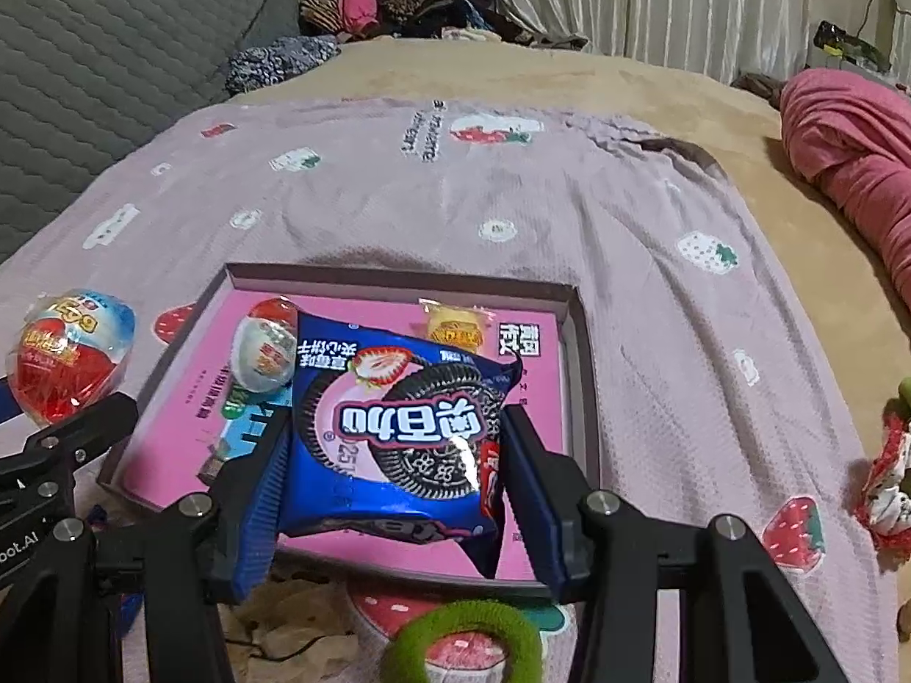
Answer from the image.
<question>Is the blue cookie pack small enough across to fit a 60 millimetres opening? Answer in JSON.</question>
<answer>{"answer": true}</answer>
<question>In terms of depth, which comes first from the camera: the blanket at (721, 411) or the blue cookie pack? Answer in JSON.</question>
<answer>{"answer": "blue cookie pack"}</answer>
